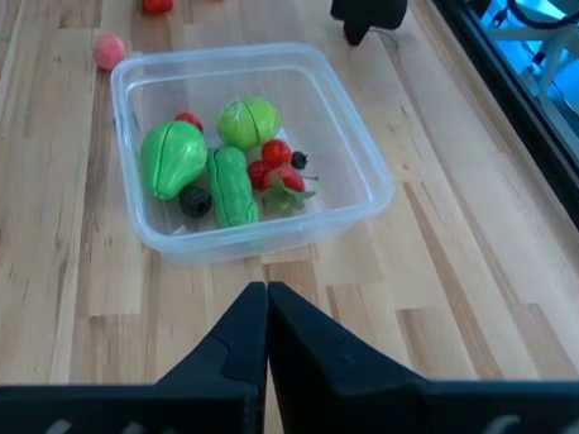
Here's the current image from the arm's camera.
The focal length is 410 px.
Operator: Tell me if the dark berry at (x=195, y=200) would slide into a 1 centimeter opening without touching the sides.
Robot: no
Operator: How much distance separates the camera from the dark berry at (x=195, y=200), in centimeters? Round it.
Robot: 31
